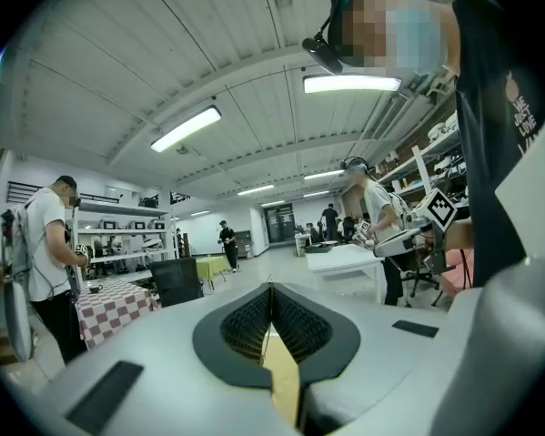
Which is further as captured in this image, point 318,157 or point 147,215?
point 318,157

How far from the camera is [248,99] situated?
159.4cm

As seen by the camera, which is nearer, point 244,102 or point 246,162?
point 244,102

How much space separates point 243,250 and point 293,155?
4068mm

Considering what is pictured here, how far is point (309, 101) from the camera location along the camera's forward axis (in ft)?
5.73

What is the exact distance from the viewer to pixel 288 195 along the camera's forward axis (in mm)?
5483

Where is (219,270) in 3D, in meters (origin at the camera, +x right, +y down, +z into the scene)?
(-1.284, 1.293, 3.107)

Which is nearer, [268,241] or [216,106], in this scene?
[216,106]

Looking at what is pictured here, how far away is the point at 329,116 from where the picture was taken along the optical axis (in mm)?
2109

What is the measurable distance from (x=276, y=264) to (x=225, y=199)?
3.18 meters

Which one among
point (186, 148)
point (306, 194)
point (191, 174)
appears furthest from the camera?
point (306, 194)

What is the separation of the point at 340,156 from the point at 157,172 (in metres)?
5.11

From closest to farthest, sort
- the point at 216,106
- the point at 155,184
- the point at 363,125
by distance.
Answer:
the point at 216,106 → the point at 363,125 → the point at 155,184

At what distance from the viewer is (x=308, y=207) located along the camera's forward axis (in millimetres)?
5567

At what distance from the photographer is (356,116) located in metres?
2.09

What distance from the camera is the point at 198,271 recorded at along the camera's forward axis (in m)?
2.76

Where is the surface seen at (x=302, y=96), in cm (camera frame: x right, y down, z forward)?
(45.4, -181.5, 162.9)

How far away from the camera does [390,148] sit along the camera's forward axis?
2.98 m

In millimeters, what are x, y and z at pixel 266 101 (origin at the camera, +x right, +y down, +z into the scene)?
(-87, -1728, 1678)

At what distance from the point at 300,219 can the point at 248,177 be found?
2663 mm

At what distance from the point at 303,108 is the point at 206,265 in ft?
11.70

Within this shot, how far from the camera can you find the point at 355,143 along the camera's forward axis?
9.770 ft

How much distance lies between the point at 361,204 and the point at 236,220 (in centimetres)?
489.5
